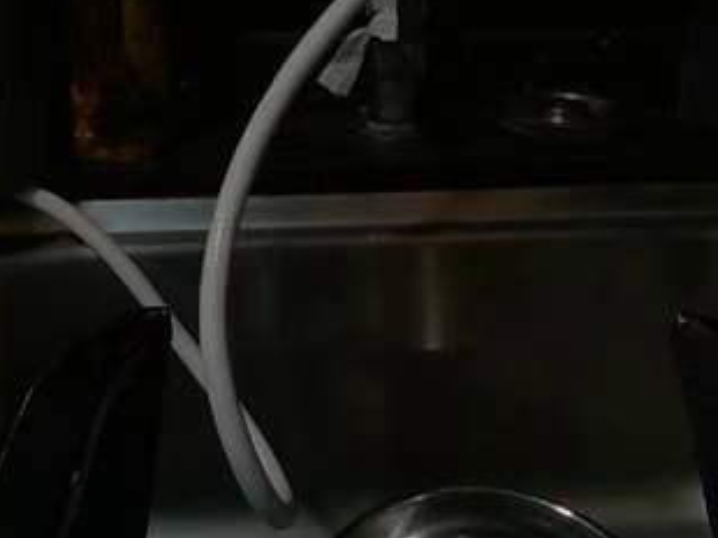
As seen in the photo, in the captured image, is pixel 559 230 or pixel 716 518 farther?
pixel 559 230

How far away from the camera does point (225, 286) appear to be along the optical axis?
365 millimetres

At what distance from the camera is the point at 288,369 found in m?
0.50

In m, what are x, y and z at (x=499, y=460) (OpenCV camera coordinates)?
(0.079, 0.107, 0.539)

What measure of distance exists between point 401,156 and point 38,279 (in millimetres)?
205

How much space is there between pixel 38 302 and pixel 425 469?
22.9cm

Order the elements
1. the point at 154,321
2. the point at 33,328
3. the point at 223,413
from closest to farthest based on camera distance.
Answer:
the point at 154,321, the point at 223,413, the point at 33,328

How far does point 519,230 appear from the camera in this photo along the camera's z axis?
49.9 centimetres

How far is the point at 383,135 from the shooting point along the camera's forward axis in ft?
1.77

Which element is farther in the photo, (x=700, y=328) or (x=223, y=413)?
(x=223, y=413)

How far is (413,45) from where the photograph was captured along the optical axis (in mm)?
487

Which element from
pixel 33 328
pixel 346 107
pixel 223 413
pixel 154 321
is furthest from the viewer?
pixel 346 107

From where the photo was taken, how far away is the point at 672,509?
544 mm

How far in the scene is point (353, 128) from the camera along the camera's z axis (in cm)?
55.1

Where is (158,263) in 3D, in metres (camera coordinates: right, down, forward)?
(-0.104, -0.004, 0.484)

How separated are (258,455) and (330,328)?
0.13 m

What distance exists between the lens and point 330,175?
513 mm

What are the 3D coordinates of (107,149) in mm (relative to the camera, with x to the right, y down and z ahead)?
(-139, -66, 512)

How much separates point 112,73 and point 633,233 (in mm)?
291

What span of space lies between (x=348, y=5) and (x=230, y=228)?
0.11m

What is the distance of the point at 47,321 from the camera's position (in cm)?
48.0

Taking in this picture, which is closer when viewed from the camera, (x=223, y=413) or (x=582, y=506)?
(x=223, y=413)

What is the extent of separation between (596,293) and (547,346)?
0.04 metres
